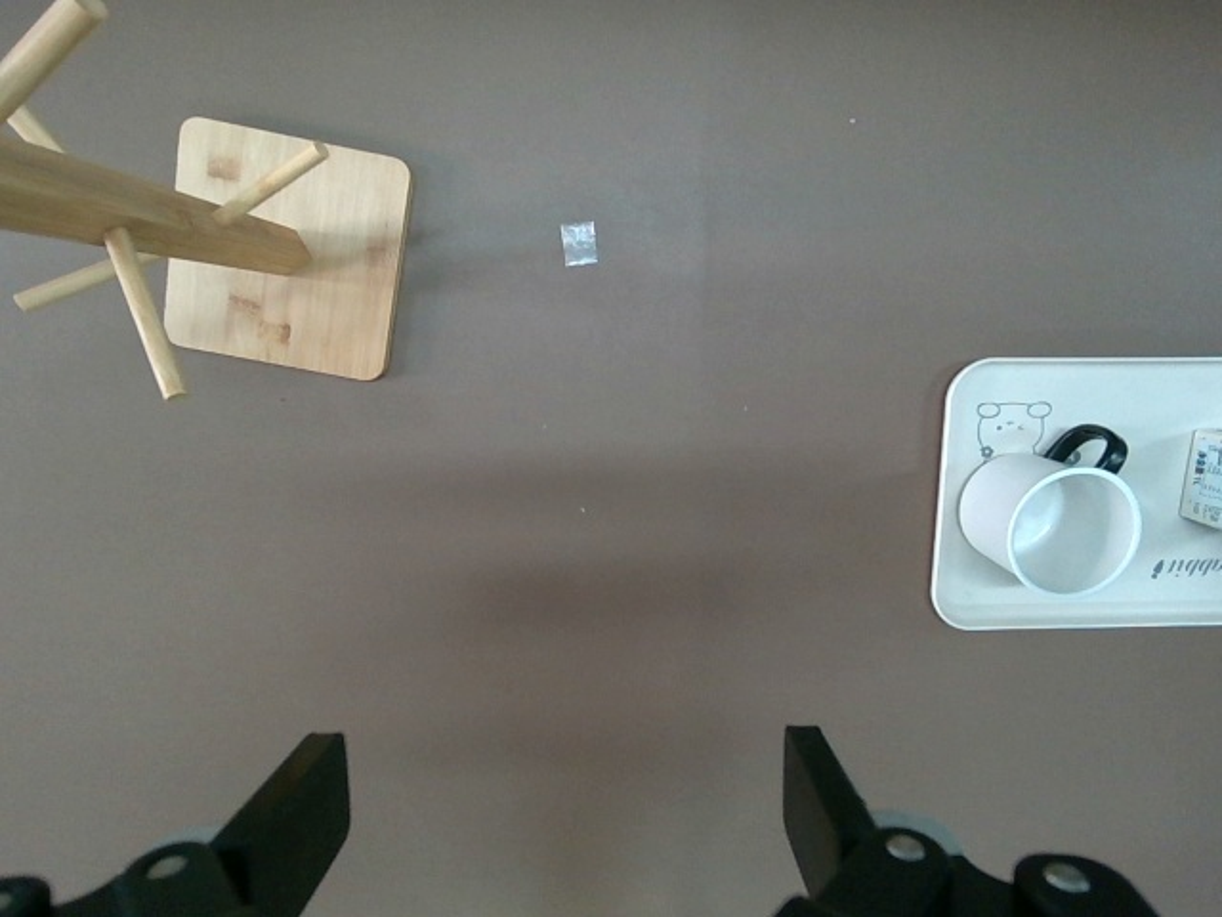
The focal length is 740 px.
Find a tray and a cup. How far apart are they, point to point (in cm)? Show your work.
Tray: pixel (1007, 405), depth ≈ 57.3 cm
Cup: pixel (1058, 524), depth ≈ 58.9 cm
Offset in the image plane ≈ 10.6 cm
Depth offset = 58.9 - 57.3 = 1.6 cm
Total distance = sqrt(offset in the image plane^2 + depth offset^2) = sqrt(10.6^2 + 1.6^2) = 10.7 cm
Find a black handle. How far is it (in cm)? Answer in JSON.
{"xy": [1075, 438], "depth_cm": 56.1}
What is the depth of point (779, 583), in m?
0.59
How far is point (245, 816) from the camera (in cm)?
11.7
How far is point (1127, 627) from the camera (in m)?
0.61
